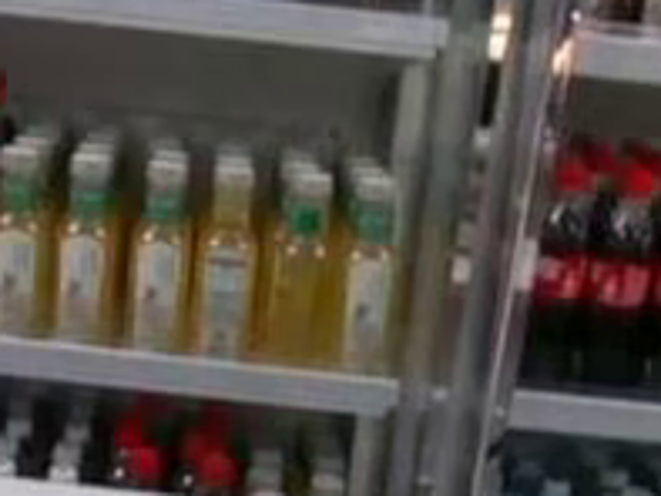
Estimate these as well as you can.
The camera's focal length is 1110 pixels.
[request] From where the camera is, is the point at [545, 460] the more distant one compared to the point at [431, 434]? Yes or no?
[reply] Yes
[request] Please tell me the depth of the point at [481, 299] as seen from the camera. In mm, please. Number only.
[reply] 1039
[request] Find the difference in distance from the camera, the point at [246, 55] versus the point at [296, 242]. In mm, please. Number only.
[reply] 289
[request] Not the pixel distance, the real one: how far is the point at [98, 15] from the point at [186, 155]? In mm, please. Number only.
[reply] 176
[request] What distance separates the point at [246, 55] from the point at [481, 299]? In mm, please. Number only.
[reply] 546
